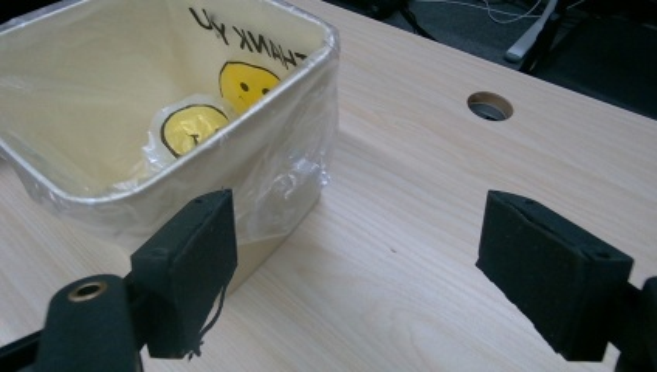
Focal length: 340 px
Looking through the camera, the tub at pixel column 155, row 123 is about 23 cm away.
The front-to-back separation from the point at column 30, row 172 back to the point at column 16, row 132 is 7 cm.
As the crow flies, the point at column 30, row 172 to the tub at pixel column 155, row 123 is 11 cm.
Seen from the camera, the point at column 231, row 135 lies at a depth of 15 cm.
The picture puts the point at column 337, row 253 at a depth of 26 cm.
